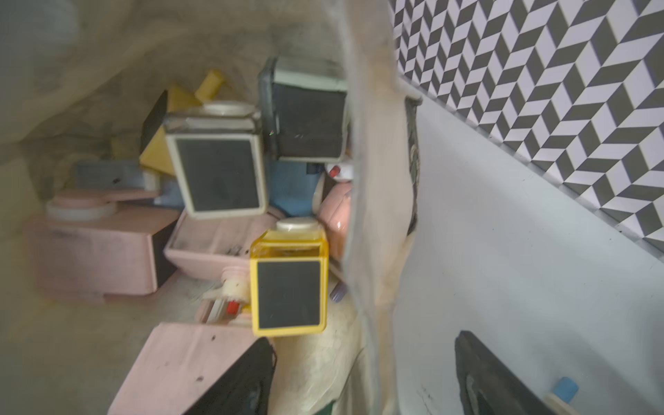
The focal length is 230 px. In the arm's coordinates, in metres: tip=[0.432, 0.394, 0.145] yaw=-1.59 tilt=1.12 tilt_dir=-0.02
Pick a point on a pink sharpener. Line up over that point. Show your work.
Pink sharpener: pixel (186, 359)
Spot straight below the gripper: (340, 376)
Error right in the picture ≈ -0.096 m
Error up in the picture ≈ 0.002 m
Picture right, in the arm's axes = (cos(yaw), sin(yaw)) = (cos(-1.59), sin(-1.59)) = (-0.019, -1.000)
Picture up, in the arm's axes = (-sin(yaw), cos(yaw)) = (1.000, -0.019)
Move = error right · picture right + error up · picture up = -0.096 · (-0.019, -1.000) + 0.002 · (1.000, -0.019) = (0.004, 0.096) m
New position = tip + move = (0.432, 0.394) + (0.004, 0.096) = (0.436, 0.490) m
Distance to move = √(0.004² + 0.096²) = 0.096 m
Lined up to begin with (within 0.02 m)? 0.096 ≥ 0.02, so no
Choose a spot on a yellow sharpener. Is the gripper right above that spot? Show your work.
Yellow sharpener: pixel (289, 287)
Spot straight below the gripper: (340, 376)
Error right in the picture ≈ -0.033 m
Error up in the picture ≈ 0.034 m
Picture right, in the arm's axes = (cos(yaw), sin(yaw)) = (cos(-1.59), sin(-1.59)) = (-0.019, -1.000)
Picture up, in the arm's axes = (-sin(yaw), cos(yaw)) = (1.000, -0.019)
Move = error right · picture right + error up · picture up = -0.033 · (-0.019, -1.000) + 0.034 · (1.000, -0.019) = (0.035, 0.032) m
New position = tip + move = (0.432, 0.394) + (0.035, 0.032) = (0.467, 0.426) m
Distance to move = √(0.035² + 0.032²) = 0.047 m
Lined up (within 0.02 m)? 0.047 ≥ 0.02, so no
